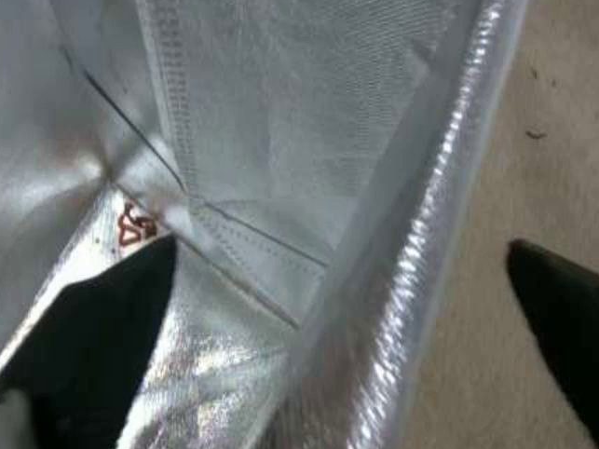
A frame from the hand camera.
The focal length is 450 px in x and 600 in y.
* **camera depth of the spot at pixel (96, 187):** 34.5 cm.
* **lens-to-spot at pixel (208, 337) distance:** 31.1 cm.
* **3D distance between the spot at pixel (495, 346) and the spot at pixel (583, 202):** 13.9 cm.
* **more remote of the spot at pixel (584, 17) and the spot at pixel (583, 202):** The spot at pixel (584, 17).
